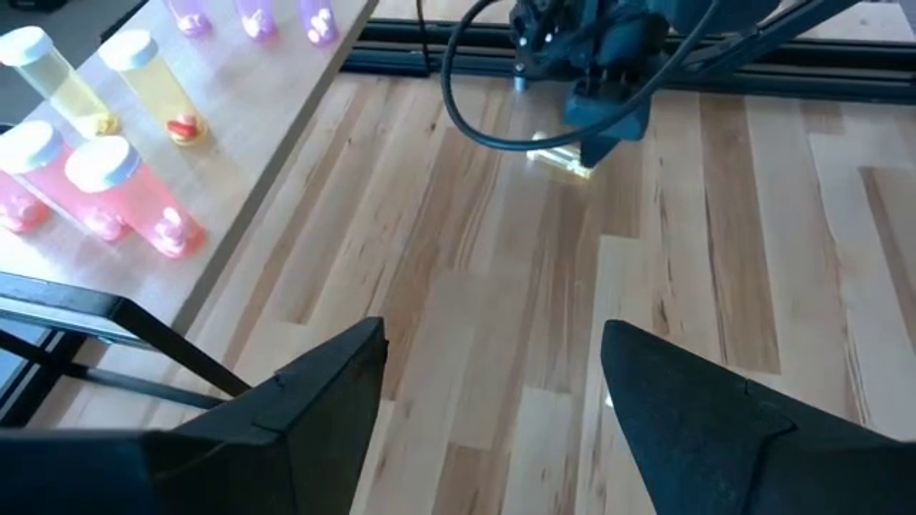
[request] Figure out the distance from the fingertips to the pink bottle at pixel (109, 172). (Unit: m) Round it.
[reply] 0.19 m
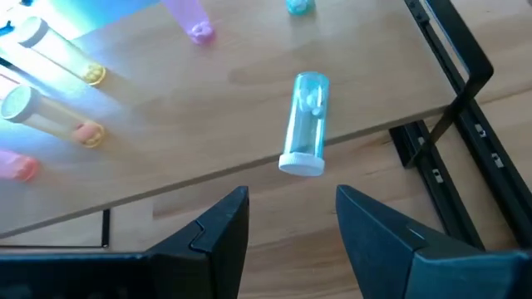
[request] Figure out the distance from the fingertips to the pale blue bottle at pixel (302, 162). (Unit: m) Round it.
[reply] 0.05 m
